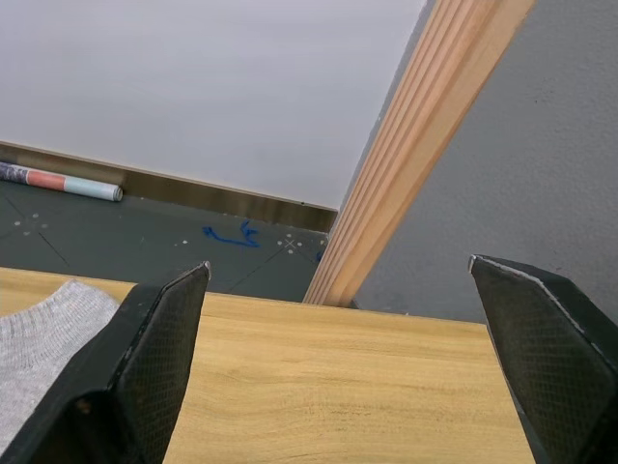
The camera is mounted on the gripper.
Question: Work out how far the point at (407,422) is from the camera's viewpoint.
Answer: 222 millimetres.

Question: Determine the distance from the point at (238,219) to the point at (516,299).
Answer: 1103 millimetres.

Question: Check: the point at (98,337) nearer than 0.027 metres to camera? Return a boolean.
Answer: False

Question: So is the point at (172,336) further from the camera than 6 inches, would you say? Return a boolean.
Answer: False

